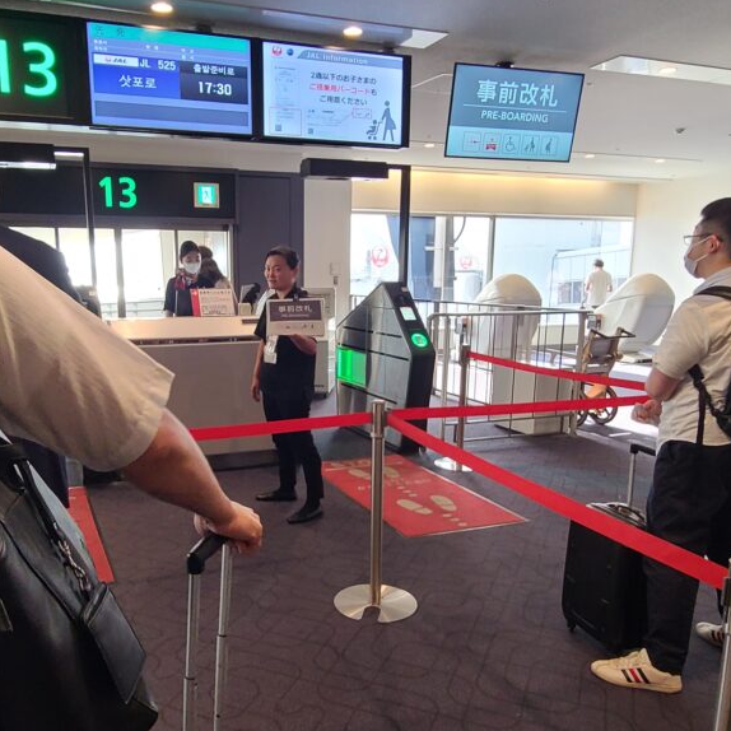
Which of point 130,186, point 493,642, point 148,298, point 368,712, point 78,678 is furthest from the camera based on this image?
point 148,298

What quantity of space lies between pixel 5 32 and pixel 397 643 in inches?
156

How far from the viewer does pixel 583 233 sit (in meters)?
15.9

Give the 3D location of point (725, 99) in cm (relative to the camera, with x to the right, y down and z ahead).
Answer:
(364, -268, 768)

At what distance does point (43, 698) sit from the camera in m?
0.67

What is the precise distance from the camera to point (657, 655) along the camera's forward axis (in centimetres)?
272

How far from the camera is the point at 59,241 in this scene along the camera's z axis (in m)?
9.60

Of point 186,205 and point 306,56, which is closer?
point 306,56

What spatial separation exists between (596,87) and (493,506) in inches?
177

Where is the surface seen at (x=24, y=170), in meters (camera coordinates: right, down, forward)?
(-4.49, -2.54, 8.83)

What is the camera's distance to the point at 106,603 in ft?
2.54

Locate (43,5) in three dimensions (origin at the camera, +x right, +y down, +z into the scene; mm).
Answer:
(-2067, -2282, 4388)

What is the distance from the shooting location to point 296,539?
13.2ft

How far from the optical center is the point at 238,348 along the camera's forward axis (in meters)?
5.43

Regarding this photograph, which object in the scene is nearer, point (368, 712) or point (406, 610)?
point (368, 712)

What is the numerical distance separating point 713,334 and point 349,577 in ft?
6.63

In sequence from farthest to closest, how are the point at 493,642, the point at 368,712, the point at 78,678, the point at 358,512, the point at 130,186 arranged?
the point at 130,186 > the point at 358,512 > the point at 493,642 > the point at 368,712 > the point at 78,678

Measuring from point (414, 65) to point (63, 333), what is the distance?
6113 mm

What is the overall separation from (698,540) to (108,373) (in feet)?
8.42

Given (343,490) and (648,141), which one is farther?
(648,141)

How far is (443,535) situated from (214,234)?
7323 millimetres

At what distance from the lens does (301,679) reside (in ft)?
8.60

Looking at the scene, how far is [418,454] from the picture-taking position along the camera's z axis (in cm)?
597
